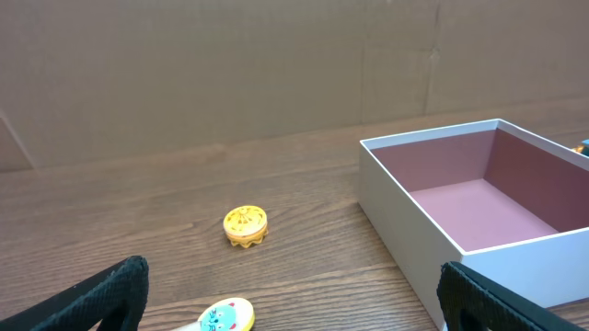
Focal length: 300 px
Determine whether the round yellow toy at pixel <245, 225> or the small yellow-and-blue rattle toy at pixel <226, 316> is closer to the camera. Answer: small yellow-and-blue rattle toy
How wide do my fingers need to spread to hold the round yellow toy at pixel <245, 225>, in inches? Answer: 2.0
